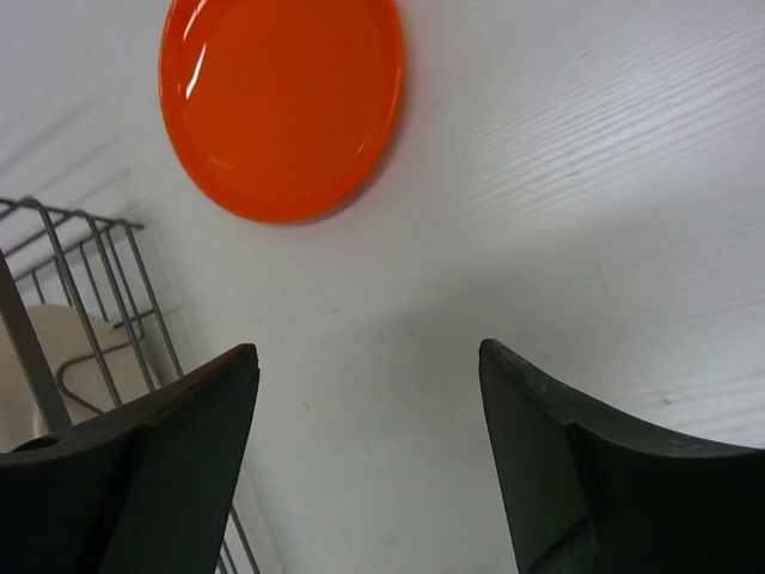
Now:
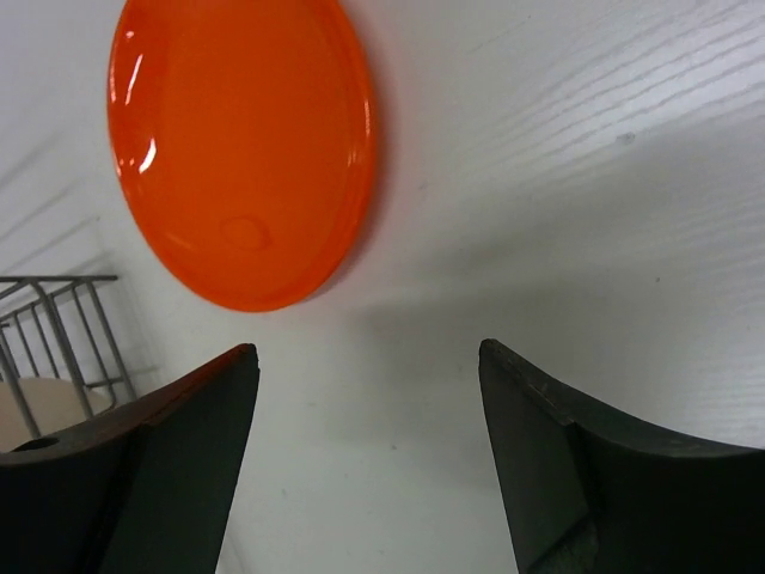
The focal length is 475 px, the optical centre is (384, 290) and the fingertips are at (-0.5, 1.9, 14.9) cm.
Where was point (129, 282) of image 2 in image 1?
[156, 229]
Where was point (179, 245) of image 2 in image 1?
[216, 164]
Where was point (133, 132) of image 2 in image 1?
[184, 60]
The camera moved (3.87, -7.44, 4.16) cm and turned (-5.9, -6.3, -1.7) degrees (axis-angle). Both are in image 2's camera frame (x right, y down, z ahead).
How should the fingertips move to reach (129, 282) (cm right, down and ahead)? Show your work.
In image 1: (156, 229)
Lens distortion: small
Without the rotation = (156, 229) rotated by (5.9, 6.3, 1.7) degrees = (216, 176)
Disparity in y = 176 - 282 = -106 px
Pixels from centre = 176 - 290 = -114 px
Depth = (focal length × move down - pixels from centre × move ahead) / disparity = (475 × (-7.44) - (-114) × 4.16) / (-106) = (-3534 - (-474.24)) / (-106) = -3059.76 / (-106) = 28.9 cm
Right of the camera ≈ -15.7 cm
Down from the camera ≈ -0.5 cm
From the fingertips = (right, down, depth) - fingertips = (-15.7, -0.5, 28.9) - (-0.5, 1.9, 14.9) = (-15.2, -2.4, 14.0) cm
Between the fingers? no
